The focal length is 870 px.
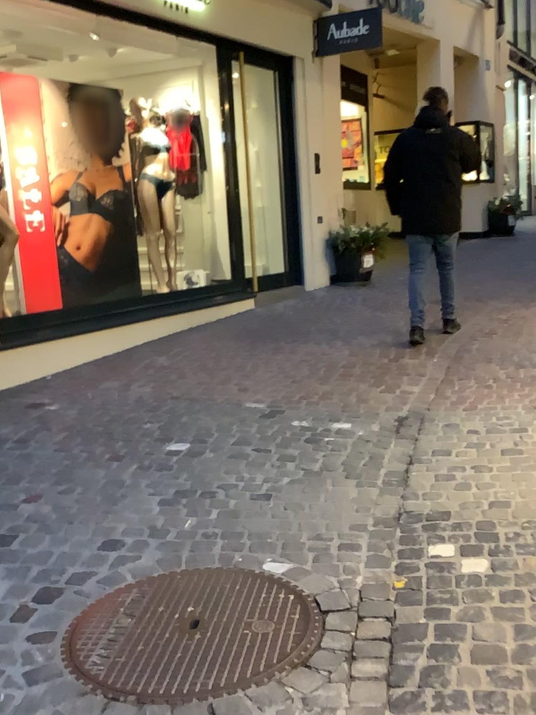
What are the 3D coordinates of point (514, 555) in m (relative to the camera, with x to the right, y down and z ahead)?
(0.79, 0.64, 2.78)

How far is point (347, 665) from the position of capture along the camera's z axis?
227 cm

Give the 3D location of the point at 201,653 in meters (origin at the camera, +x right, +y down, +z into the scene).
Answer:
(-0.18, 0.80, 2.37)

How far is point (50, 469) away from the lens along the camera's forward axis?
3.83m

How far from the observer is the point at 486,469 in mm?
3577

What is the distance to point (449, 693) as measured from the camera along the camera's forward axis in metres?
2.10

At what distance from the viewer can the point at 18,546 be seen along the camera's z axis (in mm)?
3077

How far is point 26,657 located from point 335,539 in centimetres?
111

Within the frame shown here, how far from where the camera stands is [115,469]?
381 cm

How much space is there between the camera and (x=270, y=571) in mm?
2817

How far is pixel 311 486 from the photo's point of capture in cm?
354

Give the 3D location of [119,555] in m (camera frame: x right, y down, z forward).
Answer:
(-0.50, 0.67, 2.98)

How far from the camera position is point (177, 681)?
2.24 meters
